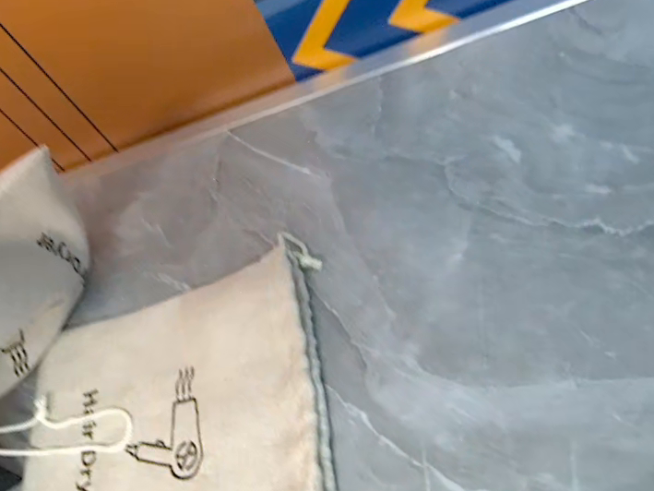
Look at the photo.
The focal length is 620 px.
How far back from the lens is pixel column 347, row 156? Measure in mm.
Depth: 479 mm.
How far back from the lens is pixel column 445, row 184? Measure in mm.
Depth: 436 mm.
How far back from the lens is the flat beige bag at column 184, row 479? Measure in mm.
Depth: 393 mm.
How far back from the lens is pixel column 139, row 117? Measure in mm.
Depth: 587 mm.
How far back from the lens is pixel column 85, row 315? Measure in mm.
Depth: 497 mm.
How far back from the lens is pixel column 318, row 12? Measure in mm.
Depth: 514 mm.
